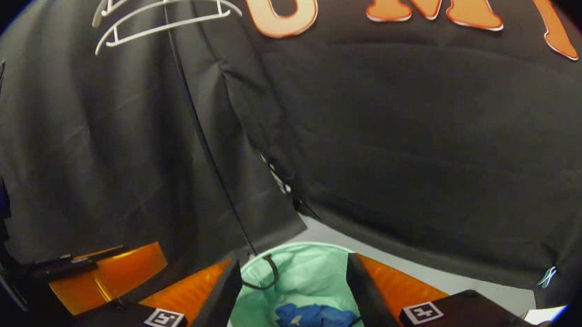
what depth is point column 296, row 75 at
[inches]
28.1 in
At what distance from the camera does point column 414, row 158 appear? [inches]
23.3 in
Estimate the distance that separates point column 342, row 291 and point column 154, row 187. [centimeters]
75.4 cm
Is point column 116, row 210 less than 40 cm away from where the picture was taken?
no
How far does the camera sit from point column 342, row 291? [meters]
0.483 m
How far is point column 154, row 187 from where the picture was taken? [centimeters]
73.8 cm
